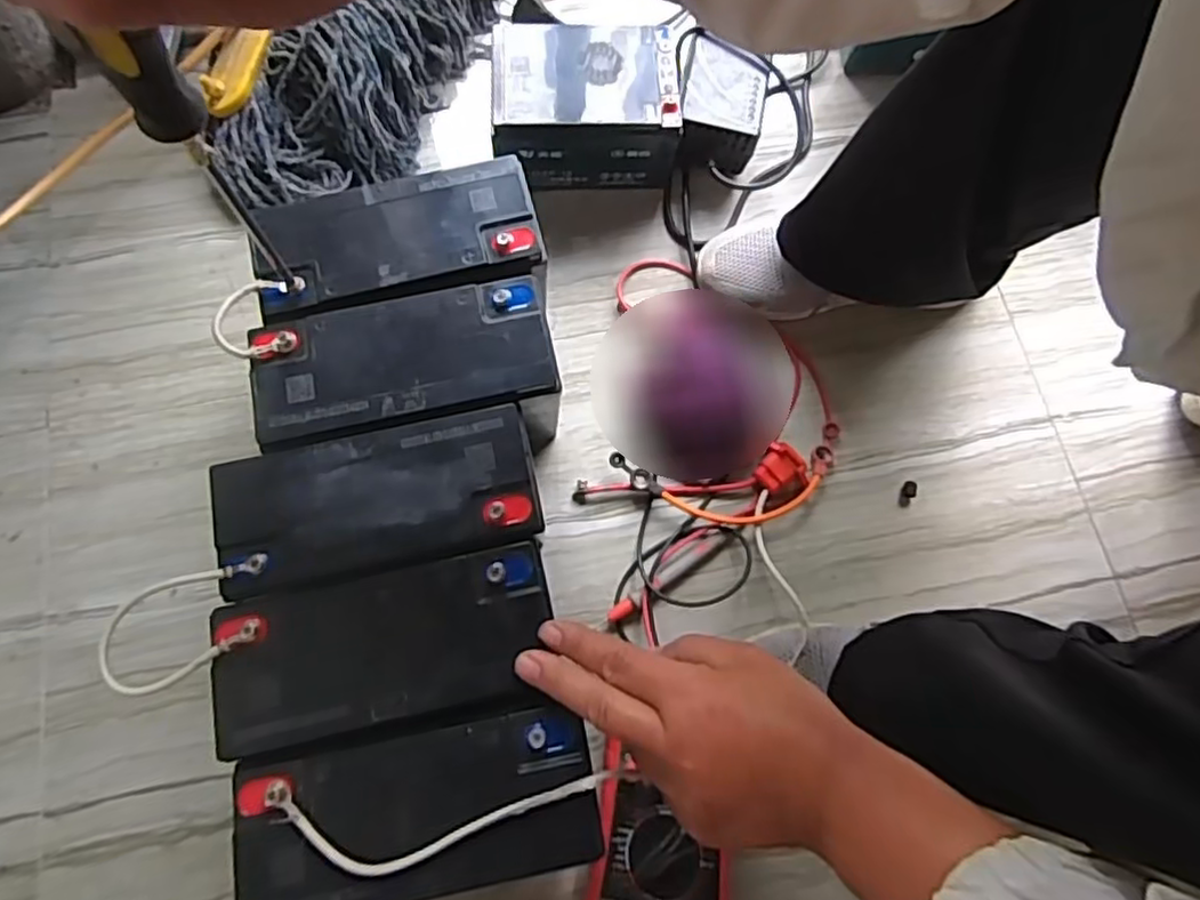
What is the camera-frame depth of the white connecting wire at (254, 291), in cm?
42.6
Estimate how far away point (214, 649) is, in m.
0.372
